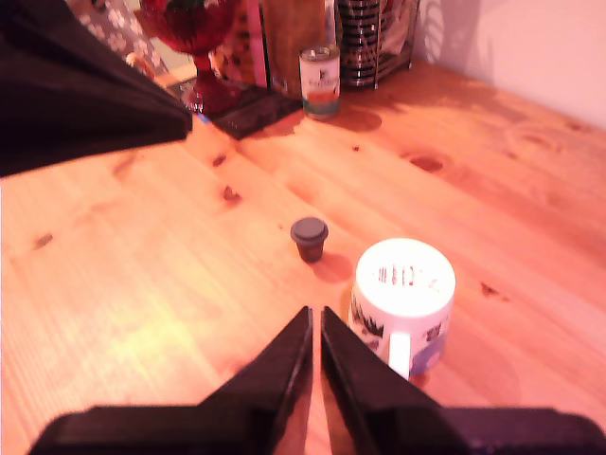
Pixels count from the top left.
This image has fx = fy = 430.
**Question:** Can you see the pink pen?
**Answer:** No

